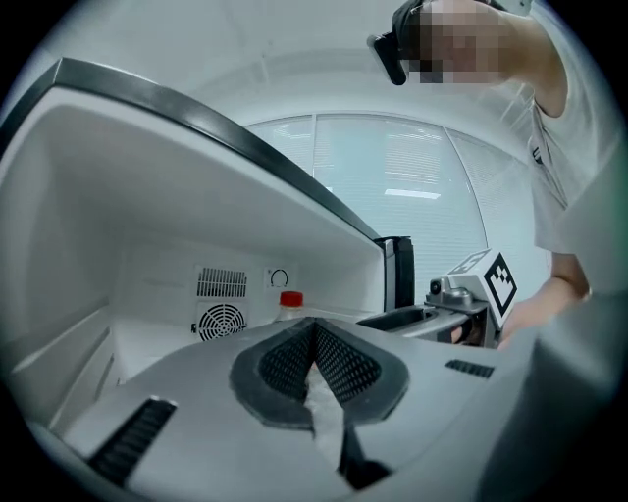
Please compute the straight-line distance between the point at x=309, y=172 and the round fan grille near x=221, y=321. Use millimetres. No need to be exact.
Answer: 837 mm
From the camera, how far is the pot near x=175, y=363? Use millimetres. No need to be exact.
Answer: no pot in view
